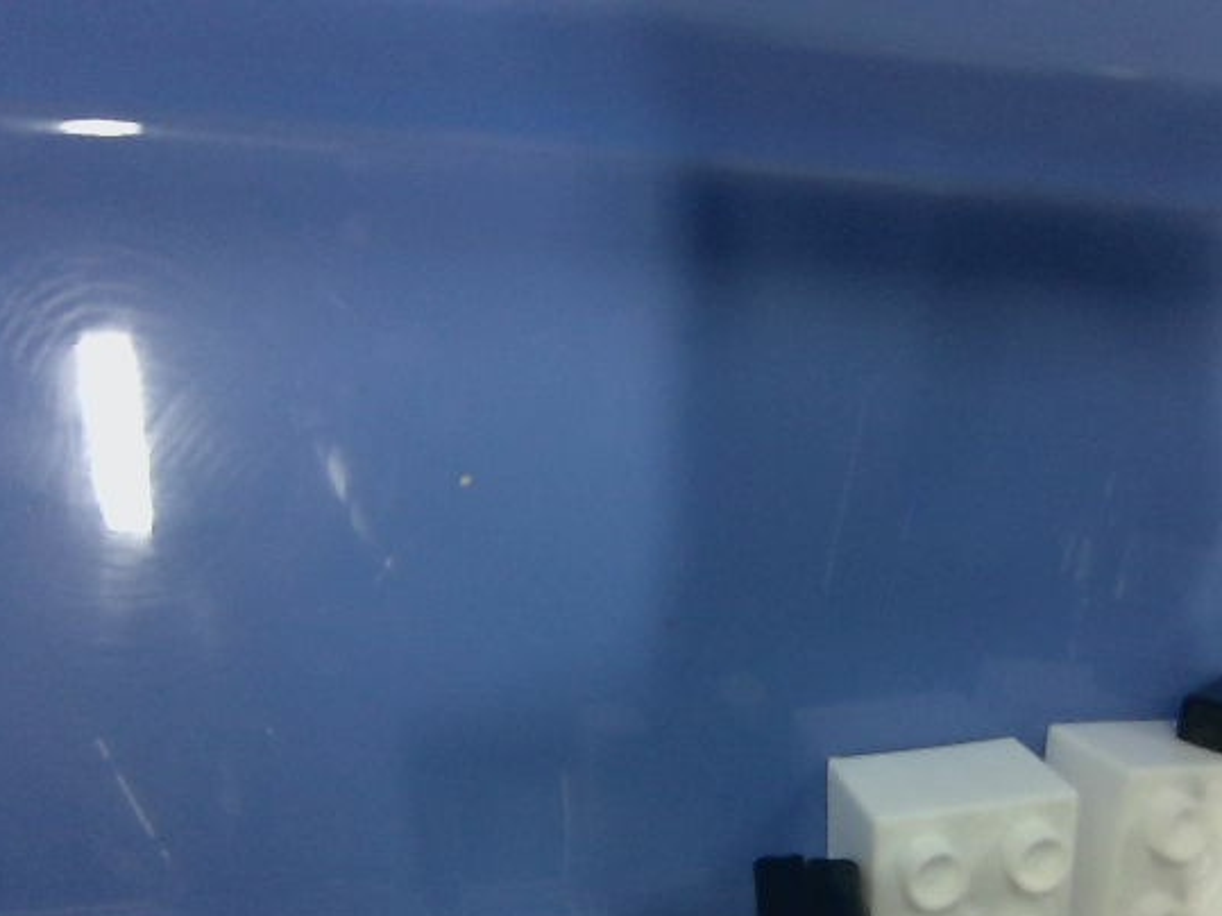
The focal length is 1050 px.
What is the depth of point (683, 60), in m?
0.123
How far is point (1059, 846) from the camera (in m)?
0.146
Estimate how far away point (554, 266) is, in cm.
13.3
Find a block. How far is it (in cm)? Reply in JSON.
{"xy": [955, 828], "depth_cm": 14.3}
